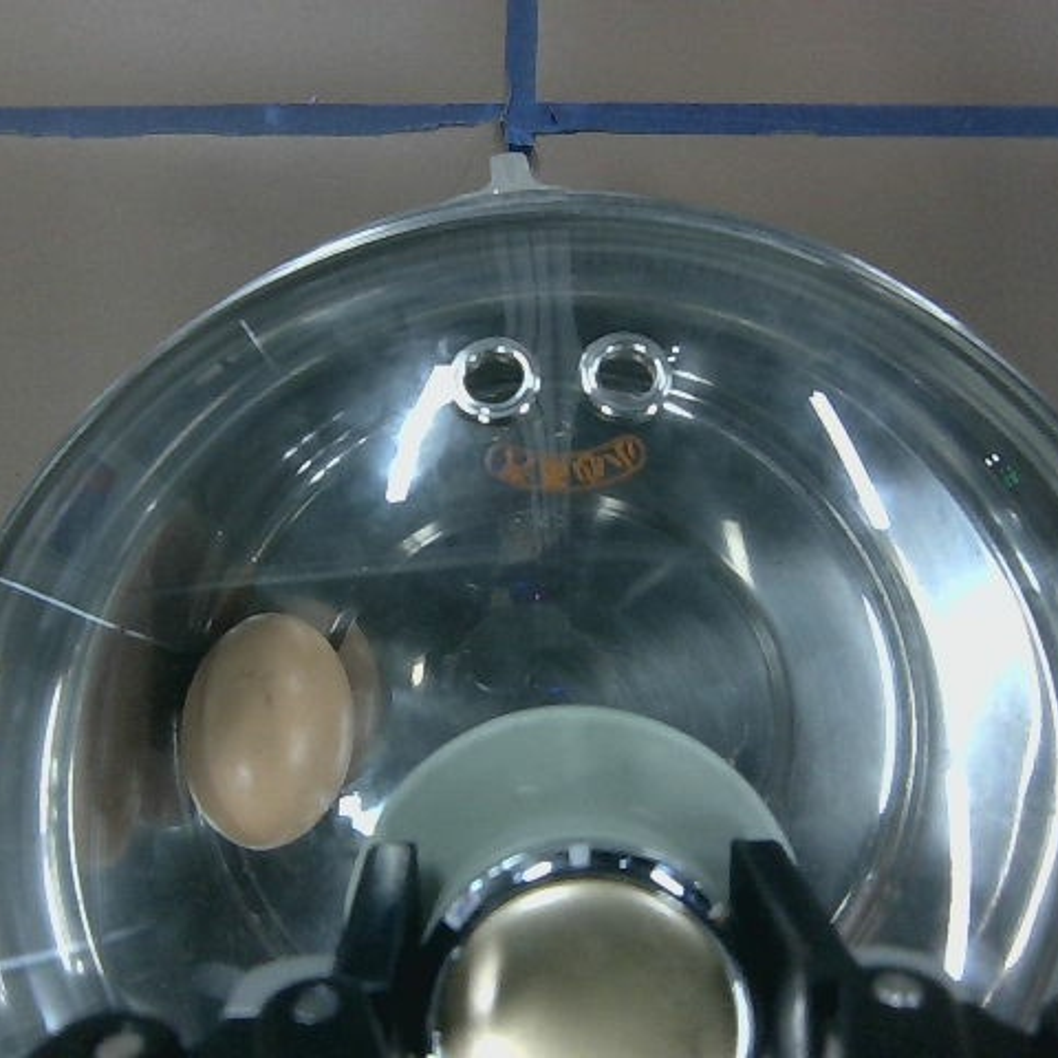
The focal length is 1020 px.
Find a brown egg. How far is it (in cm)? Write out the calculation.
Position in the image: (267, 715)
Opposite edges: (267, 613), (267, 847)
Span in the image = 847 - 613 = 234 px
True span ≈ 5.7 cm
Depth = focal length · true span / span in the image = 1020 · 5.7 / 234 = 24.8 cm
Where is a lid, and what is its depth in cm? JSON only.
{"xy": [651, 461], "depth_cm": 26.9}
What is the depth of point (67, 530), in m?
0.193
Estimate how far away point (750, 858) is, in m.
0.145
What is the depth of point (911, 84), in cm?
31.9
